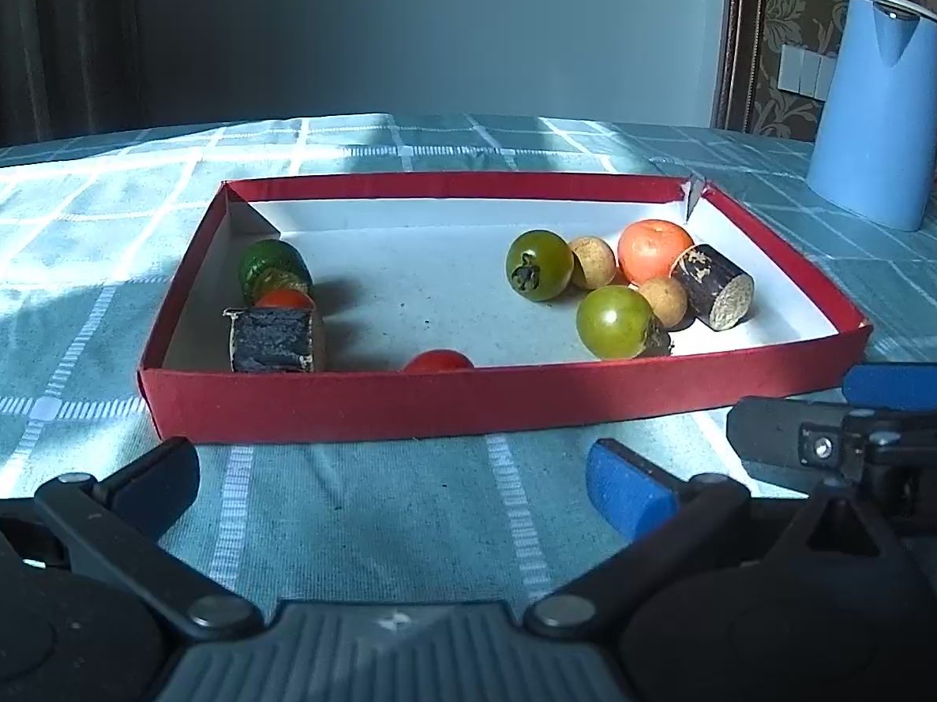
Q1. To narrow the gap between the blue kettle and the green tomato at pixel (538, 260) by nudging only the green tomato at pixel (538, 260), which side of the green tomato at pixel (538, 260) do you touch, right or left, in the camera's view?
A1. Left.

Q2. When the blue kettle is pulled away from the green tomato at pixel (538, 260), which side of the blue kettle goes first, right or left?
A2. Right.

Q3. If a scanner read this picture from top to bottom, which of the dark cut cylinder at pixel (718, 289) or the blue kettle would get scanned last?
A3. The dark cut cylinder.

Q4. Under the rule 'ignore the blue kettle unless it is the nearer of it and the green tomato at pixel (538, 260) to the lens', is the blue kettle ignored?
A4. Yes.

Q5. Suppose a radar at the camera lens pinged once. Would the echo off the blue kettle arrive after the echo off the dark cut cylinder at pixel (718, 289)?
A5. Yes.

